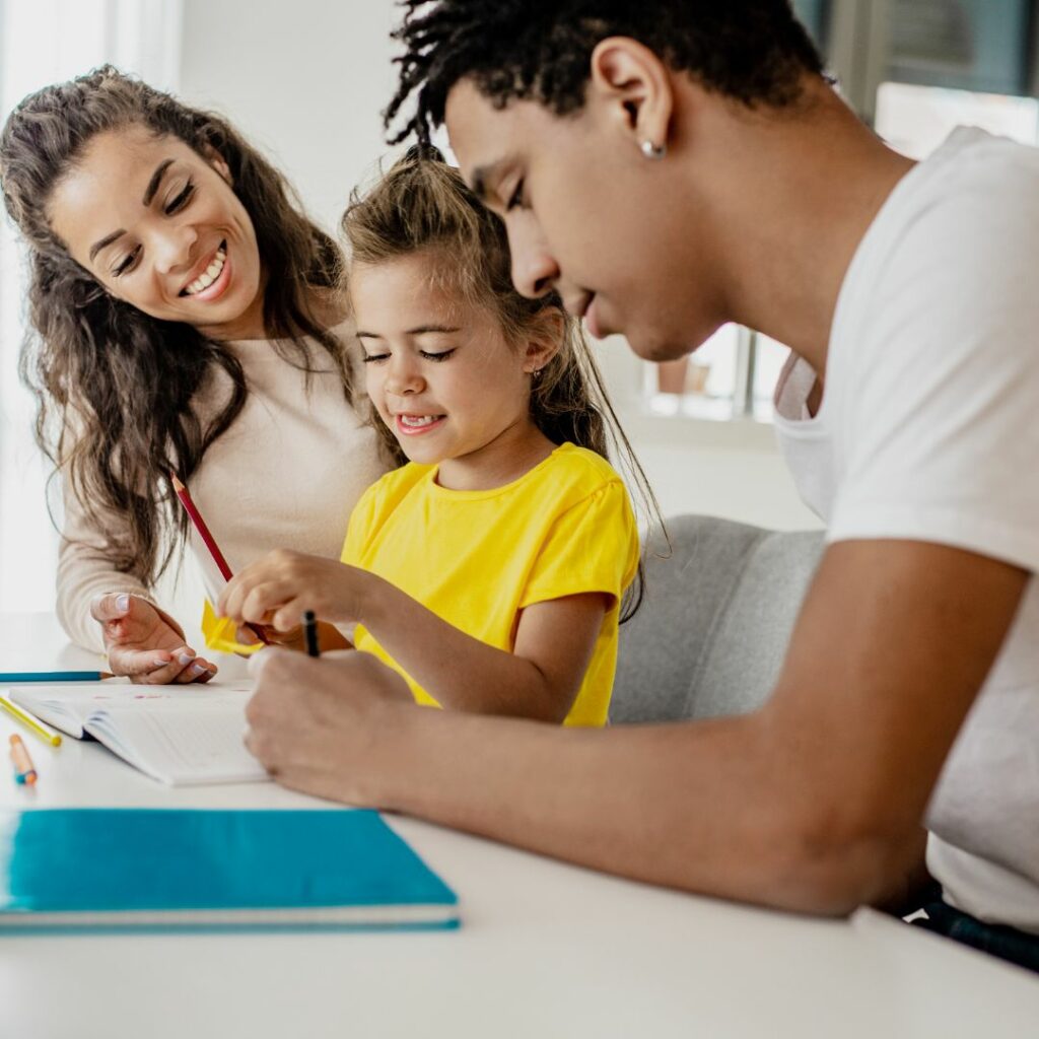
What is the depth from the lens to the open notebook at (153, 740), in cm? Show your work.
Edges: (8, 694), (247, 701)
Actual size parallel to the image plane ≈ 18.4 cm
Size in pixels = √((247 − 8)² + (701 − 694)²) = 239 px
Focal length ≈ 1370 px
Distance = focal length × actual size ÷ size in pixels = 1370 × 18.4 ÷ 239 = 105.5 cm
